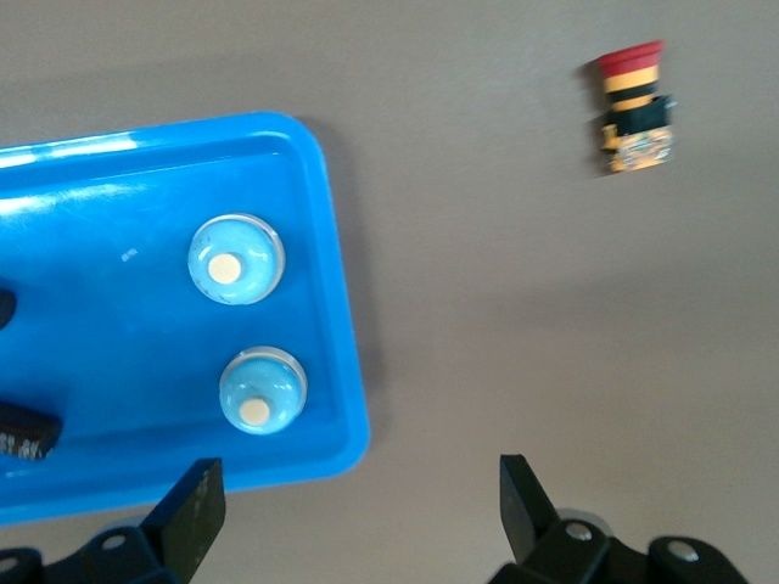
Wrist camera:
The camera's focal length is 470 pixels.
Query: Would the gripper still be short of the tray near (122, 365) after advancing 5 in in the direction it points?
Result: Yes
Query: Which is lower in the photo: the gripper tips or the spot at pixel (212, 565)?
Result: The spot at pixel (212, 565)
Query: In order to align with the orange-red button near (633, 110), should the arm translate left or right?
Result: Right
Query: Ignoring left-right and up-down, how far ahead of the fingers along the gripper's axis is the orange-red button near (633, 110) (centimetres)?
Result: ~15.8 cm
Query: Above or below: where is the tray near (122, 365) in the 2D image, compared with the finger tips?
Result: Above
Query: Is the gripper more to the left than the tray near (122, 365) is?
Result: No
